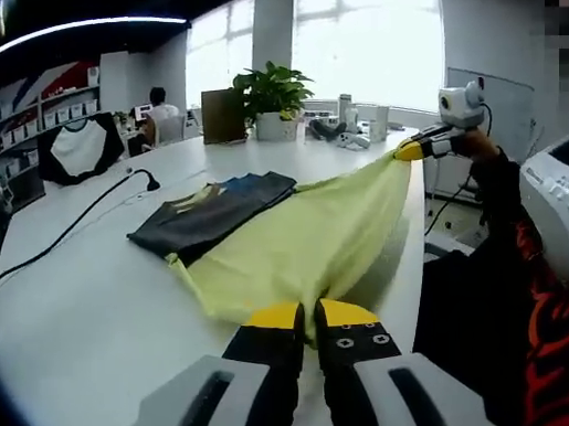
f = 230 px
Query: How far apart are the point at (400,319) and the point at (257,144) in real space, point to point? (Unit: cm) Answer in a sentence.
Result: That's roughly 89.3 cm.
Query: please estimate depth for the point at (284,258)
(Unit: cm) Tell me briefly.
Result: 26.9 cm.
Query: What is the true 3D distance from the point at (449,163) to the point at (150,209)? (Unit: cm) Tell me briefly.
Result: Approximately 235.9 cm.
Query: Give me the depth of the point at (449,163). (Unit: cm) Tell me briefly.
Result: Somewhere near 179.7 cm.
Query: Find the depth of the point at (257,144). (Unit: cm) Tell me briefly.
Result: Estimated at 95.6 cm.
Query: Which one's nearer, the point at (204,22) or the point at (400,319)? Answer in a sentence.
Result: It looks like the point at (400,319) is nearer.
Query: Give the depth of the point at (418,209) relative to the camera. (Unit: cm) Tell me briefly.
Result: Roughly 38.6 cm from the viewpoint.
